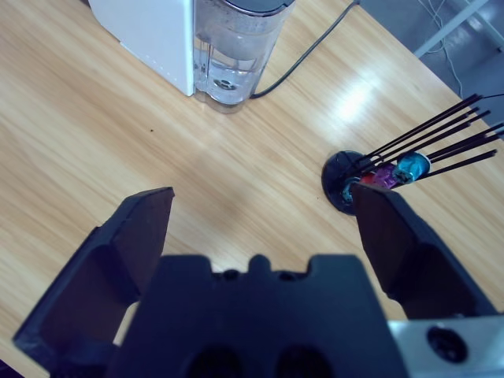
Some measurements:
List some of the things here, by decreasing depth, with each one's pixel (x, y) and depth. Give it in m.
white cable: [434, 12]; 1.872 m
blue coffee capsule: [346, 195]; 0.345 m
blue coffee capsule: [410, 167]; 0.251 m
white coffee machine: [217, 52]; 0.248 m

